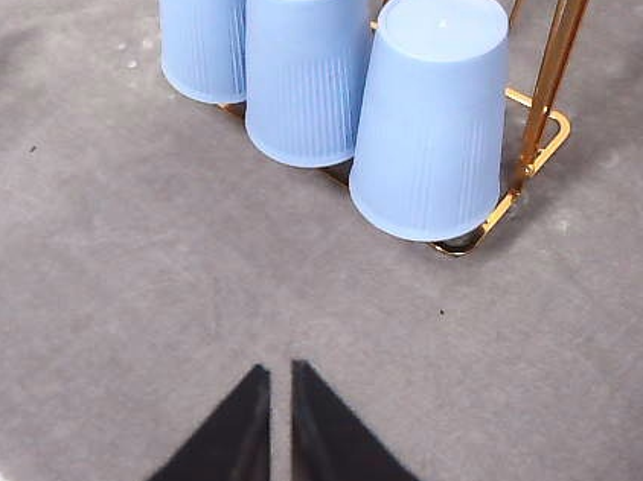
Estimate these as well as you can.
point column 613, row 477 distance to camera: 13.4 in
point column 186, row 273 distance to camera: 16.2 in
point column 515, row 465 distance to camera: 13.6 in
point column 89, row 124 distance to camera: 18.9 in
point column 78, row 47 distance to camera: 20.6 in
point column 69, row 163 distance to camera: 18.2 in
